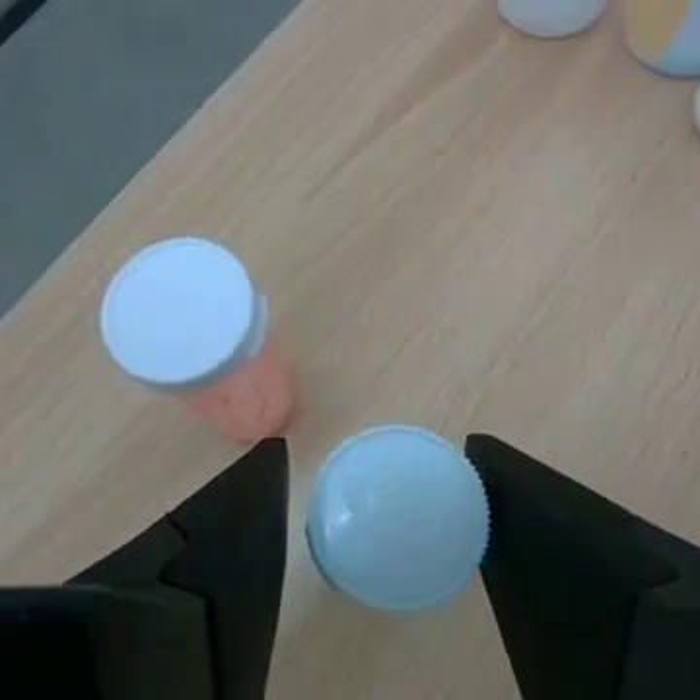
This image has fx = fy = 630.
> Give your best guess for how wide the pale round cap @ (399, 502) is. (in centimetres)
Edge to edge, the pale round cap @ (399, 502) spans 2.5 cm.
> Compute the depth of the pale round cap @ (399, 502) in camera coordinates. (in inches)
From the lens, the pale round cap @ (399, 502) is about 3.3 in away.
